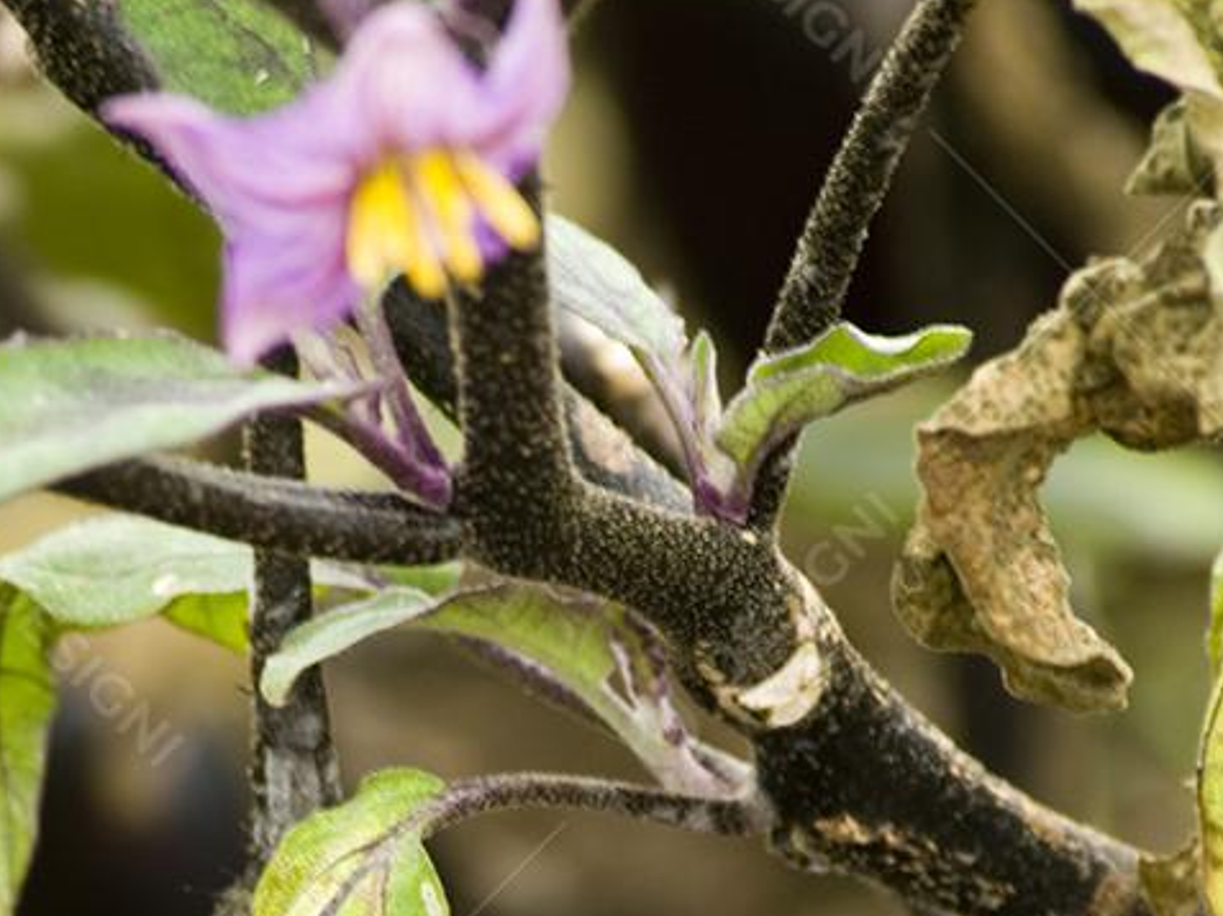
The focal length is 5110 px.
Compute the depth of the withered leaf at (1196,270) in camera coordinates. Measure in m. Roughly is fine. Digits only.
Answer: 0.67
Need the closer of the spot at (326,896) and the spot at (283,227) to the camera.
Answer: spot at (283,227)
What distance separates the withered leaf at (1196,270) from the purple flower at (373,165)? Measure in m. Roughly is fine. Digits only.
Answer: 0.15
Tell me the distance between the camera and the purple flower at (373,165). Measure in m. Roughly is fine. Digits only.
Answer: 0.57
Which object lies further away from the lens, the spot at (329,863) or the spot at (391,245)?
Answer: spot at (329,863)
